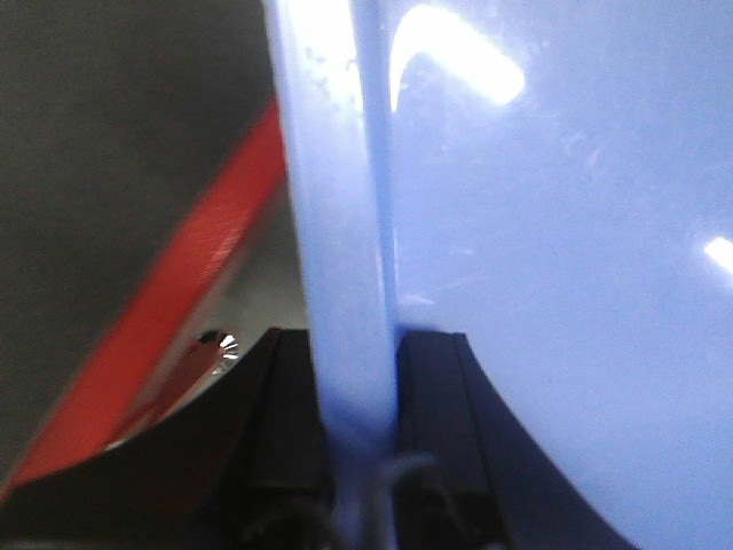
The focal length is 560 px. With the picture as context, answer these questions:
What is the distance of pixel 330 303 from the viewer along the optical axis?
89 millimetres

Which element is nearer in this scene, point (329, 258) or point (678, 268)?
point (329, 258)

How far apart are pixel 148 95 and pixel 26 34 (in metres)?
0.08

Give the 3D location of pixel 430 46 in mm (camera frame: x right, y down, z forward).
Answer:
(15, -39, 108)

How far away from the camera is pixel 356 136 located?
8.4 cm

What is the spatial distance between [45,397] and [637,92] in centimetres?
29.8

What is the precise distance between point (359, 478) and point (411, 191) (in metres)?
0.06

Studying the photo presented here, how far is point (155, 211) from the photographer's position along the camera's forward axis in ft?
0.98

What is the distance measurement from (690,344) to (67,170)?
0.29 m

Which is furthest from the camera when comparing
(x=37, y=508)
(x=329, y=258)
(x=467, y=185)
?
(x=467, y=185)

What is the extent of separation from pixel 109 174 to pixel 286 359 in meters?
0.24

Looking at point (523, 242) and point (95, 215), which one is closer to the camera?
point (523, 242)

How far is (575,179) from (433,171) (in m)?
0.03

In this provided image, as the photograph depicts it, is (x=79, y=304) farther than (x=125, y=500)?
Yes

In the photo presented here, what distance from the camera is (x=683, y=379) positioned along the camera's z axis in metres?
0.14

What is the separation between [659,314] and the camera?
0.429ft

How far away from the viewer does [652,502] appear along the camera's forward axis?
144 mm

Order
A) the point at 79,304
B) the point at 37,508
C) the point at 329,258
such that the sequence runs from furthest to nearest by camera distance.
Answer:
the point at 79,304
the point at 329,258
the point at 37,508

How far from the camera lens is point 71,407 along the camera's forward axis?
28.0cm

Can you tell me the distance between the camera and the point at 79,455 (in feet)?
0.86

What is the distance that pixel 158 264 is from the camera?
0.29 metres

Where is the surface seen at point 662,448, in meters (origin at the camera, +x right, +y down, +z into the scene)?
(0.076, 0.049, 0.140)

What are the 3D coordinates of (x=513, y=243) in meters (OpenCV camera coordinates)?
(0.036, -0.001, 0.126)
